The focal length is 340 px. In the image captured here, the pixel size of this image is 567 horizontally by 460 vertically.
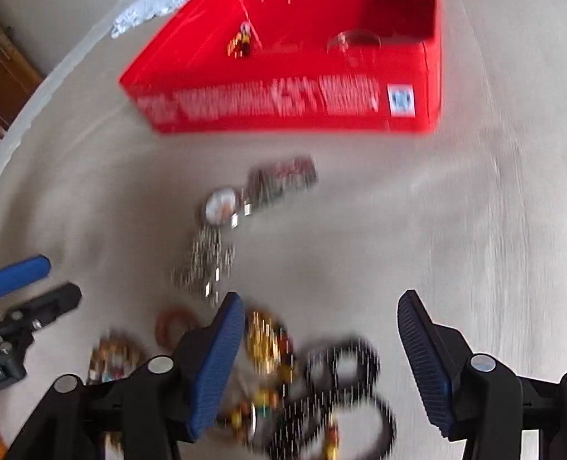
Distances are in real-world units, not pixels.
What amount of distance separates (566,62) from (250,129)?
10.67 inches

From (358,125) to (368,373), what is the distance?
0.151 meters

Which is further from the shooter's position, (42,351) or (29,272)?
(42,351)

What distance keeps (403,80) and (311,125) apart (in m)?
0.076

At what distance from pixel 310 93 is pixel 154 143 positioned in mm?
167

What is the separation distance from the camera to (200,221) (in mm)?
227

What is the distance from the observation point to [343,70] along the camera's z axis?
175mm

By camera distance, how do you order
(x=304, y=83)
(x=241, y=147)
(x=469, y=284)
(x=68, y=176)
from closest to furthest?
(x=469, y=284) → (x=304, y=83) → (x=241, y=147) → (x=68, y=176)

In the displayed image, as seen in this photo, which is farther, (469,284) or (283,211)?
(283,211)

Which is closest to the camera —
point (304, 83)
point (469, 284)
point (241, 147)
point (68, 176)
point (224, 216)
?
point (469, 284)

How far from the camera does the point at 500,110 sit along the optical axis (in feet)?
0.615

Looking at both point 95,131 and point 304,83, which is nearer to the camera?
point 304,83

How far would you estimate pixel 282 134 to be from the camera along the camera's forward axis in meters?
0.242

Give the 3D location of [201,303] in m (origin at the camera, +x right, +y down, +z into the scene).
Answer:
(-0.050, 0.045, 0.201)

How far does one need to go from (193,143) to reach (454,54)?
22.9 cm

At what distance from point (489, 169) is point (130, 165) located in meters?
0.292

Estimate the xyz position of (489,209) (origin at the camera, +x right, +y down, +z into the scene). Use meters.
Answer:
(0.112, -0.010, 0.164)

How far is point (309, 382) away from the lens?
0.520 ft

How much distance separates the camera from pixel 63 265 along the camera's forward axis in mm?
269

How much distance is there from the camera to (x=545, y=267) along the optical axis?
138 mm

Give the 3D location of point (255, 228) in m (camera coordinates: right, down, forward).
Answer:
(-0.017, -0.001, 0.213)

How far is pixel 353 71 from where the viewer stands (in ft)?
0.569

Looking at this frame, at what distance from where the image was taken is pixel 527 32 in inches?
8.27
